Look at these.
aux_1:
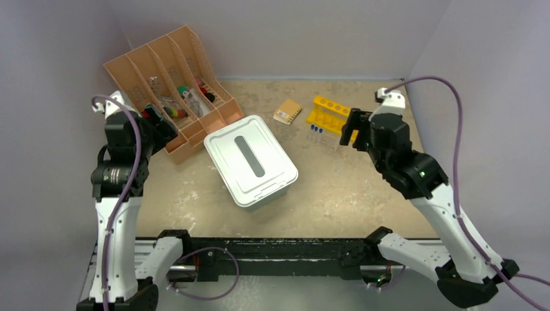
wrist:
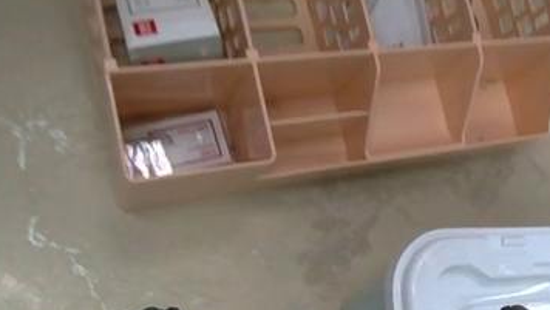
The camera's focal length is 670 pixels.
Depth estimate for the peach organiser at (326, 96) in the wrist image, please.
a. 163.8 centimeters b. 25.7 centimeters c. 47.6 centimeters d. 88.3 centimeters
c.
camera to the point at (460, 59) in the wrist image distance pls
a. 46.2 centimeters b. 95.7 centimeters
a.
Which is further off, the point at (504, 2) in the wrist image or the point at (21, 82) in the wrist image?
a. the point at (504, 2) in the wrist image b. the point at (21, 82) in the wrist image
a.
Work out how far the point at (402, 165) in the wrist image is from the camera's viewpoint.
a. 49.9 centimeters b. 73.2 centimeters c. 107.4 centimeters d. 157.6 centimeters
a.
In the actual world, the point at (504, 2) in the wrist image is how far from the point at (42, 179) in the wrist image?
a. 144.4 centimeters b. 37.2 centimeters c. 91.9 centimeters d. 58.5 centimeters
b.
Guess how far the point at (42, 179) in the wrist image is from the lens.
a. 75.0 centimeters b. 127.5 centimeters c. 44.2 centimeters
c.
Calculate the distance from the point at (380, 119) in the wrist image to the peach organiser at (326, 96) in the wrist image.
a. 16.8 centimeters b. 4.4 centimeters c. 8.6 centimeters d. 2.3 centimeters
b.
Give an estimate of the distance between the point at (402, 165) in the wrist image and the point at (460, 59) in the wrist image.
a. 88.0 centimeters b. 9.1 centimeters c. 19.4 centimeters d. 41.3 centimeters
b.
